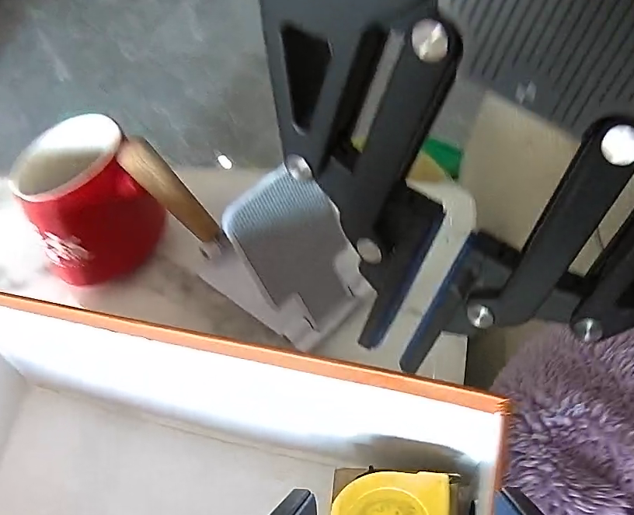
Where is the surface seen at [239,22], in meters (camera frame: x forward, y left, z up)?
(1.320, 0.202, 0.581)

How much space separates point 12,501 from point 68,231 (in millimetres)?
143

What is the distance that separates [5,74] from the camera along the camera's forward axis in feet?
4.47

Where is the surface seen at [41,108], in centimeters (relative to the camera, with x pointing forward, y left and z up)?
(120.8, 65.0, 36.8)

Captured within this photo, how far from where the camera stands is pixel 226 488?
0.808 ft

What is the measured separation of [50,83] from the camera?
1.28m

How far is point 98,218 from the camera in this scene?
28.9 cm

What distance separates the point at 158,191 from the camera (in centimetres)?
27.5

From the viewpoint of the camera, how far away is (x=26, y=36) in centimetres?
149.2

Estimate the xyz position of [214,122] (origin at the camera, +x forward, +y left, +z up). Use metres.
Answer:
(1.080, 0.200, 0.263)

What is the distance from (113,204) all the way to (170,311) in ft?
0.22

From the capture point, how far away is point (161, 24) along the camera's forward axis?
4.497 ft

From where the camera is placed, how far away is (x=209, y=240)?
308mm

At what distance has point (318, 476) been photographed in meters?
0.24

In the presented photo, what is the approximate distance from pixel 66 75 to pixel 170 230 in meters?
1.16

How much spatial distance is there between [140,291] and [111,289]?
0.02 metres
